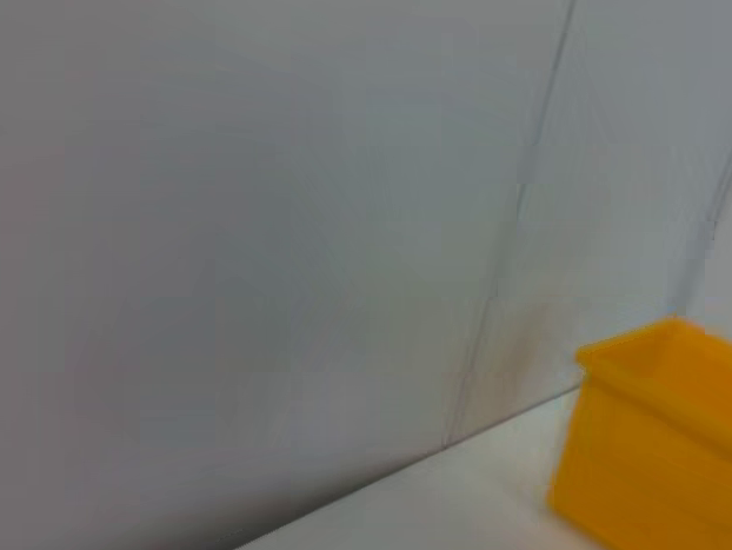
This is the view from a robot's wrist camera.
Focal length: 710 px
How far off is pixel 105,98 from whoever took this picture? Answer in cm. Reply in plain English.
It's about 26.3 cm away.
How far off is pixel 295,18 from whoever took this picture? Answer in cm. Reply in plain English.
It's about 30.9 cm away.
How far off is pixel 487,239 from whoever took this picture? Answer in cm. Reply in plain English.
It's about 48.4 cm away.
